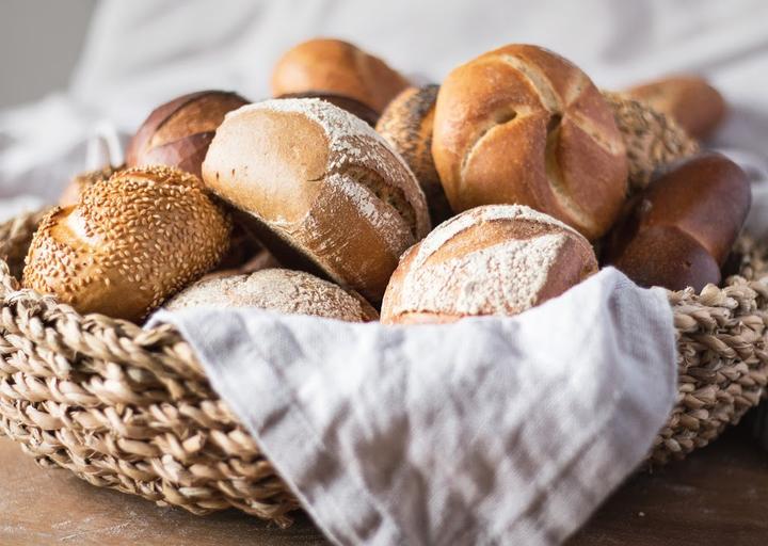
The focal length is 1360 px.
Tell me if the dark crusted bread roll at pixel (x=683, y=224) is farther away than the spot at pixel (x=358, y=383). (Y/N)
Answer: Y
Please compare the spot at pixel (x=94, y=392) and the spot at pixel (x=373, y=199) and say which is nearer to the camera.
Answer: spot at pixel (x=94, y=392)
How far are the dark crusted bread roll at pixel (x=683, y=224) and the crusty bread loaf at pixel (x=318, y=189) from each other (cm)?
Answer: 17.8
